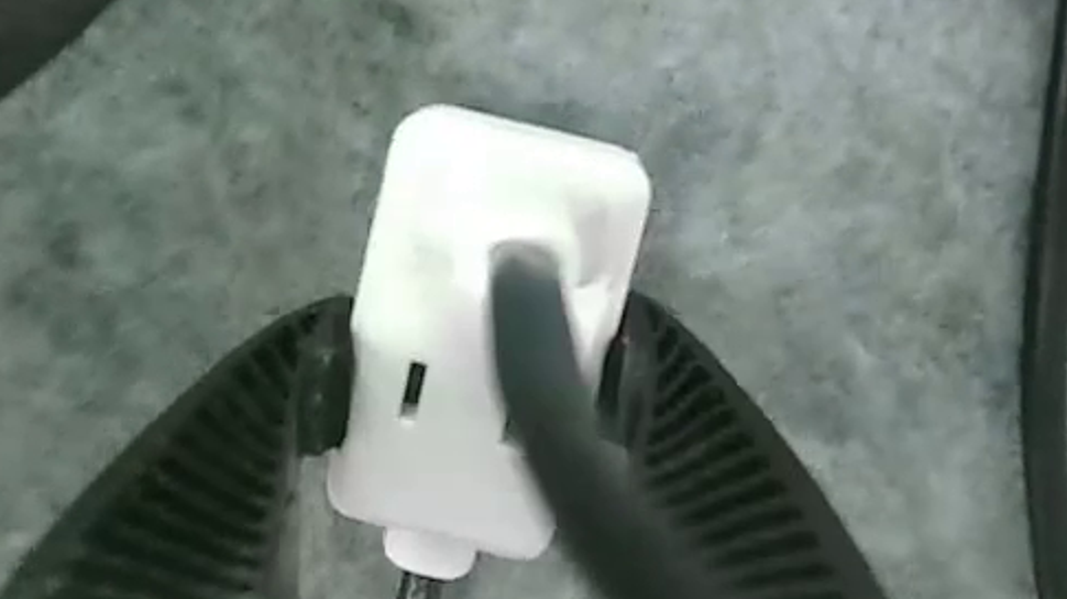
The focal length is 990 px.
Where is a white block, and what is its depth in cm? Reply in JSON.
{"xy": [491, 219], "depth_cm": 11.0}
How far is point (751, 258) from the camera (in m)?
0.13
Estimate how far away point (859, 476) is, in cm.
13.3
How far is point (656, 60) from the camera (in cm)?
12.7
